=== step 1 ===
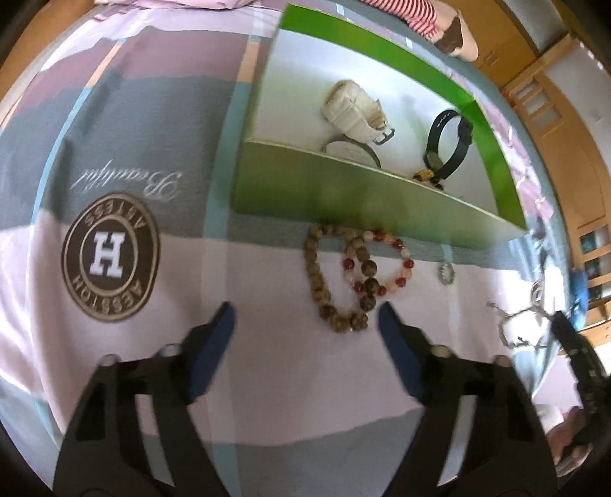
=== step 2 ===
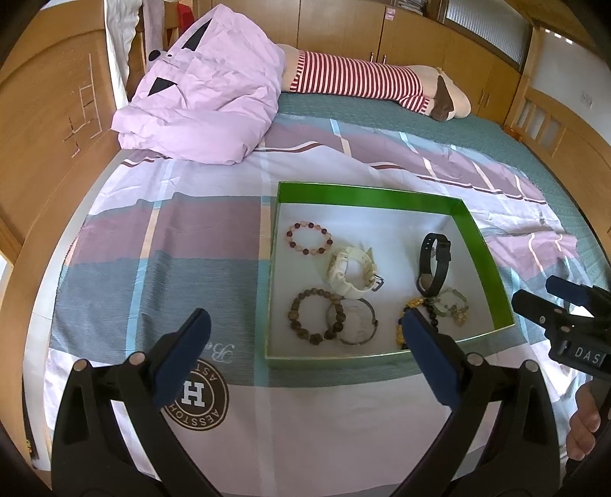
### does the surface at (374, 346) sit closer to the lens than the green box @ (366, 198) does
Yes.

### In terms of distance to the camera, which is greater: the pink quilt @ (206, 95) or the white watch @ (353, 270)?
pink quilt

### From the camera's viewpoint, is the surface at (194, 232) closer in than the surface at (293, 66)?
Yes.

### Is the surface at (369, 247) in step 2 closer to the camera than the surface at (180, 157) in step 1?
No.

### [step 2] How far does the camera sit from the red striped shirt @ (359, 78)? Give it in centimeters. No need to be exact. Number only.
71

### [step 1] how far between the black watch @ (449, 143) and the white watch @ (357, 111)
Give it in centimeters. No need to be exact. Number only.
19

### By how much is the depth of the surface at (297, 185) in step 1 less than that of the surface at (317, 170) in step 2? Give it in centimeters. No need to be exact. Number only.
31

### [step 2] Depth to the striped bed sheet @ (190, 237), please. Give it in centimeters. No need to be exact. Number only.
31

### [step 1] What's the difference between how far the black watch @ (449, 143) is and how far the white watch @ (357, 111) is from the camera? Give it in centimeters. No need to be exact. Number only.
10

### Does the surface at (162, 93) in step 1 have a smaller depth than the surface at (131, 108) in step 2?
Yes.

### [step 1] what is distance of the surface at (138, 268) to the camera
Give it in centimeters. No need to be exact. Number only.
11

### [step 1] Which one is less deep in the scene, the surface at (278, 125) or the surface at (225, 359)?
surface at (225, 359)

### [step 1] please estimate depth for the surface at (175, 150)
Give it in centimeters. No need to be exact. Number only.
14

